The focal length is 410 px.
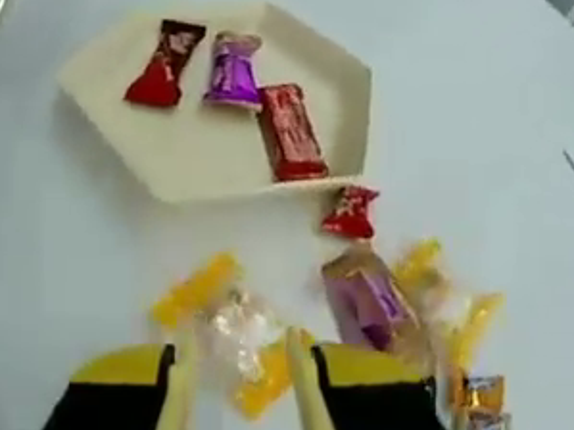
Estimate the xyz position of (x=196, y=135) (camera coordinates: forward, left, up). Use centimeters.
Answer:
(24.9, 5.7, 5.1)

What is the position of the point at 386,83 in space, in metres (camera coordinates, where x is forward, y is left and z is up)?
(0.348, -0.093, 0.118)

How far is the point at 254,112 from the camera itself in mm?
270

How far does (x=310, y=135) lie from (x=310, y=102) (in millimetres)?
51

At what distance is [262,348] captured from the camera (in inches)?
7.01

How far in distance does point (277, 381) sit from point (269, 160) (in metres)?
0.13

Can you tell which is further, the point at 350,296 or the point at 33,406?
the point at 350,296

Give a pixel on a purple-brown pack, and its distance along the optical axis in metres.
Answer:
[371, 296], 0.196 metres

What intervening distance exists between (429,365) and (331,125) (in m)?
0.17

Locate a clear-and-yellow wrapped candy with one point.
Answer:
(248, 342)

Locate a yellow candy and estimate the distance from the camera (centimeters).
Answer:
(192, 288), 19.0 centimeters

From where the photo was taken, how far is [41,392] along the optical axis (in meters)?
0.15

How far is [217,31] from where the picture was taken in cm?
31.2

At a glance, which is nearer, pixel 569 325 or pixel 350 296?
pixel 350 296

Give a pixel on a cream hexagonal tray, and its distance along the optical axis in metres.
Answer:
[141,133], 0.238 metres

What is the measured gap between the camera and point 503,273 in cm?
25.9

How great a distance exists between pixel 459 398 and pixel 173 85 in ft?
0.86

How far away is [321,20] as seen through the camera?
0.39 m

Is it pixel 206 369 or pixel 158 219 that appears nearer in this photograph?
pixel 206 369

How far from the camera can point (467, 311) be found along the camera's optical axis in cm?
21.4

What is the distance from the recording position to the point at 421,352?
19.2 centimetres
